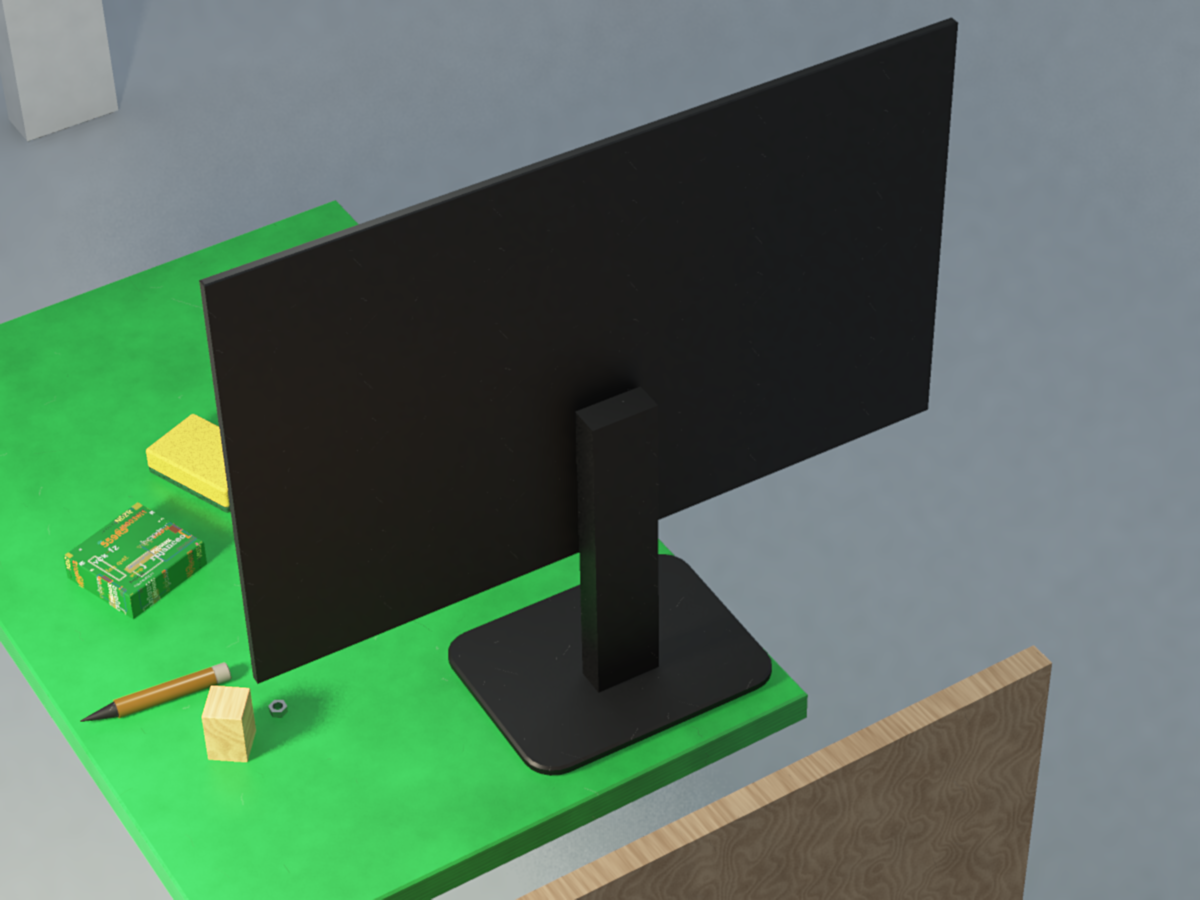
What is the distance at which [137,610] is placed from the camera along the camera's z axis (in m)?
2.327

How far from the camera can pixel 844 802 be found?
1.890 metres

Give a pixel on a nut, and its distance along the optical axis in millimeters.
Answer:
[278, 705], 2250 millimeters

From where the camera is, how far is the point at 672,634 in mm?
2292

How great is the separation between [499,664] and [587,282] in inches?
15.34

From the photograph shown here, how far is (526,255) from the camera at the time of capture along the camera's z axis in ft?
6.464

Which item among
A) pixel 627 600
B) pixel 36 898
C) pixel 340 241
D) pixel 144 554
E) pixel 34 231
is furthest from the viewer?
pixel 34 231

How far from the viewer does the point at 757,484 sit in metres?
3.356

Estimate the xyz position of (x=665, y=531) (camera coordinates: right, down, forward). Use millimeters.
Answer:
(75, 93, 3298)

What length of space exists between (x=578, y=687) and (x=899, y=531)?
3.629ft

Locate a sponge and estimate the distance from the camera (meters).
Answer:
(192, 461), 2.434 meters

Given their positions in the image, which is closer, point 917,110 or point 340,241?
point 340,241

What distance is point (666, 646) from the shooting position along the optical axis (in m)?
2.282

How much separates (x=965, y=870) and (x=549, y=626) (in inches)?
17.11

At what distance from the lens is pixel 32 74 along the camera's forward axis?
3.841m

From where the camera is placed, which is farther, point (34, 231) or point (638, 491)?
point (34, 231)

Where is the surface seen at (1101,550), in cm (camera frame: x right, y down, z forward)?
(56.9, 11.4, 326.3)

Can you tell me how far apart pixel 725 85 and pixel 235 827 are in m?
2.032

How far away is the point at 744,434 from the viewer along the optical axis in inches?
86.53
